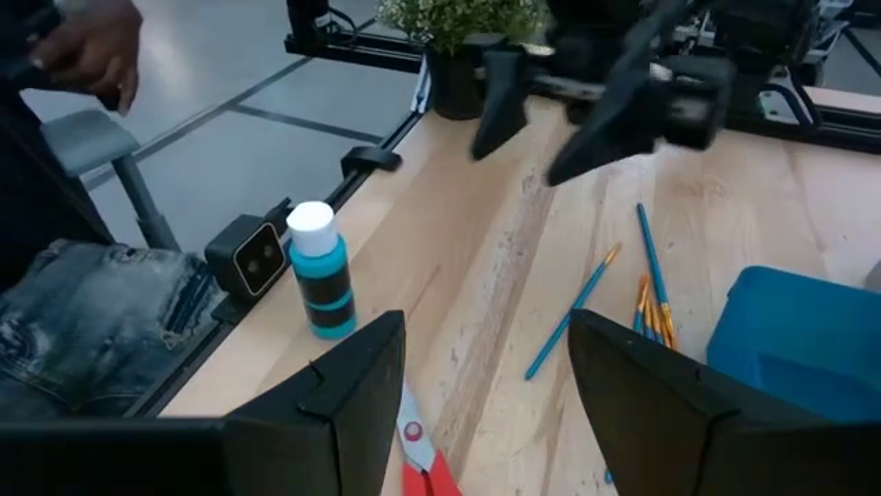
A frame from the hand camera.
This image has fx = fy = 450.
Moving your eyes upward from the bottom of the picture, which do you hit first: the teal bottle at 320,256 or the red scissors?
Answer: The red scissors
Would shifting the gripper to the right, as the camera sees it, shrink its sideways misalignment with the teal bottle at 320,256?
Answer: No
